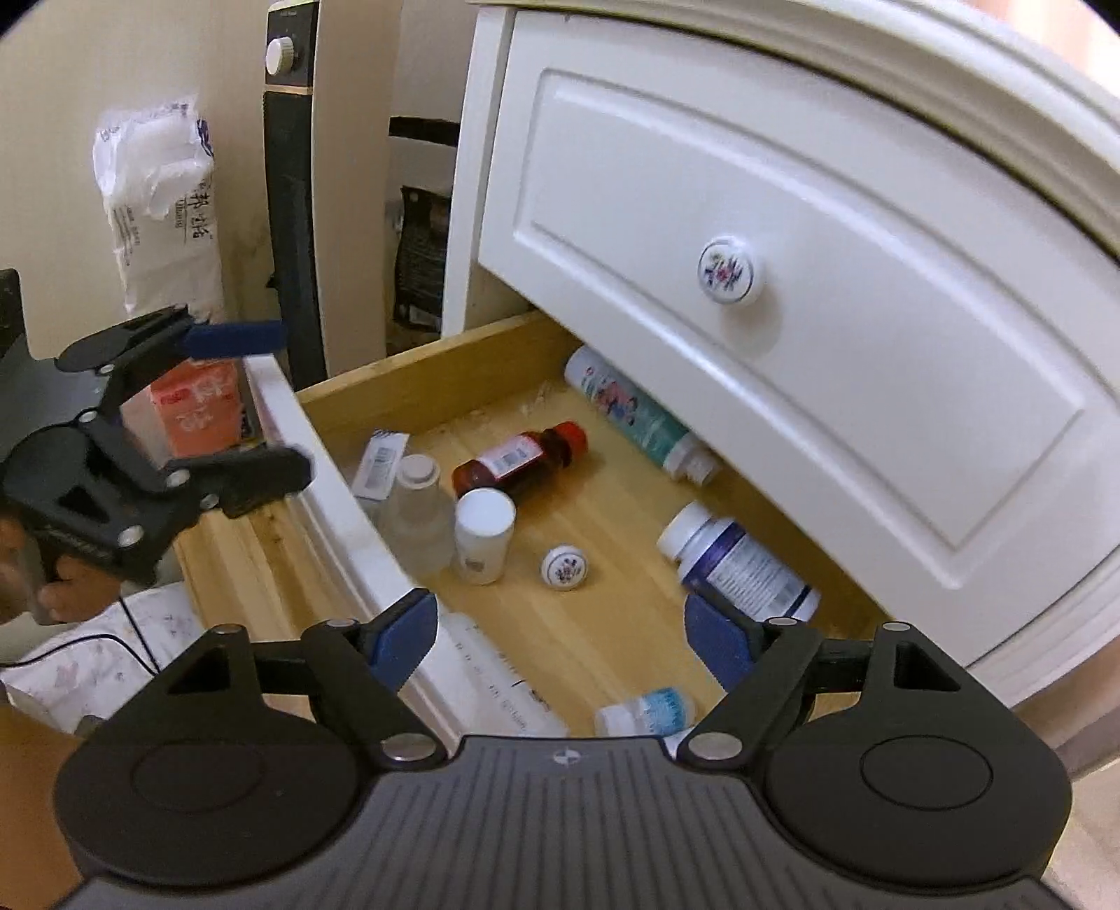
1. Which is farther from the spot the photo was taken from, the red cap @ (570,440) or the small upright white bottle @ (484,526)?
red cap
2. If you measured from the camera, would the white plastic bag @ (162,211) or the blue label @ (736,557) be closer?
blue label
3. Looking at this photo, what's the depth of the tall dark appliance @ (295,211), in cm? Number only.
40.9
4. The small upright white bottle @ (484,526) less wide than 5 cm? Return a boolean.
True
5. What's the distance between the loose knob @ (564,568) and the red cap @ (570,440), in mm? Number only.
98
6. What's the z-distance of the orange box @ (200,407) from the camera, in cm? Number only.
53.2
